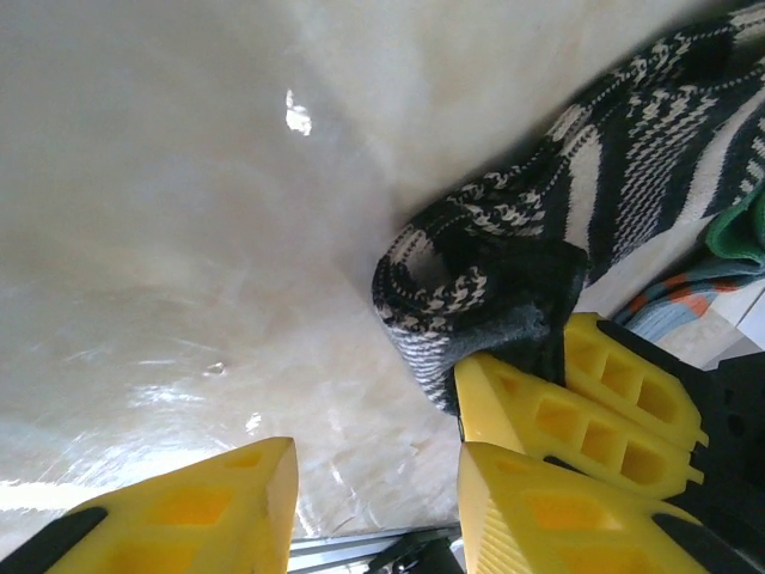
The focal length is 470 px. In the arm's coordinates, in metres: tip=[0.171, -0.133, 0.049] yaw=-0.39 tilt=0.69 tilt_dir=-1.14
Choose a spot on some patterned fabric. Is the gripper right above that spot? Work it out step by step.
Patterned fabric: at (658, 146)
Where the gripper would land: (298, 326)
Gap right in the picture ≈ 0.094 m
Gap up in the picture ≈ 0.027 m
Picture right, in the arm's axes = (cos(yaw), sin(yaw)) = (cos(-0.39), sin(-0.39)) = (0.925, -0.380)
Picture up, in the arm's axes = (-sin(yaw), cos(yaw)) = (0.380, 0.925)
Move = gap right * picture right + gap up * picture up = 0.094 * (0.925, -0.380) + 0.027 * (0.380, 0.925) = (0.097, -0.011) m
New position = tip + move = (0.171, -0.133) + (0.097, -0.011) = (0.268, -0.144) m
Length of the move = sqrt(0.097^2 + (-0.011)^2) = 0.098 m
Lined up (within 0.02 m)? 0.098 >= 0.02, so no
